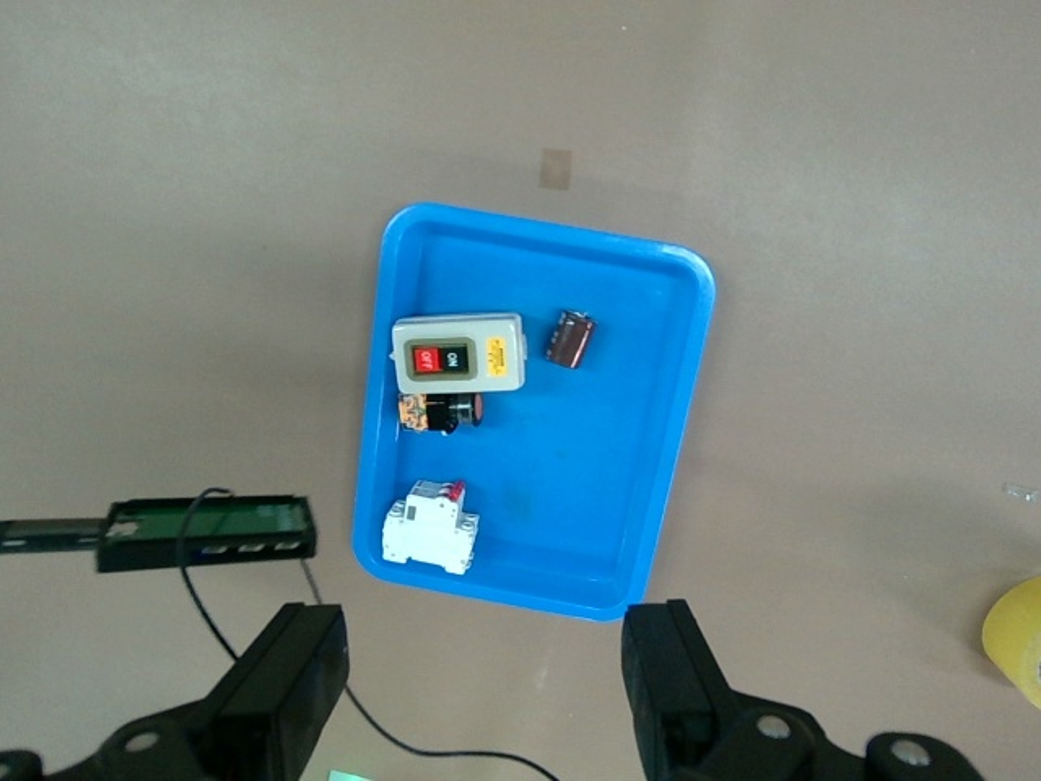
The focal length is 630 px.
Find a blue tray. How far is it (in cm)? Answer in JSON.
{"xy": [565, 467], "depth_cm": 56.0}
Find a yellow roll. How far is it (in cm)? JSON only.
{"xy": [1014, 619], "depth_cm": 53.8}
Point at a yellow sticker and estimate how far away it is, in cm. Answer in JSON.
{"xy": [496, 345], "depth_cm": 48.4}
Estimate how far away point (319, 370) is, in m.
0.556
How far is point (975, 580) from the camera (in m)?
0.556
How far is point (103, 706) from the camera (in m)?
0.673
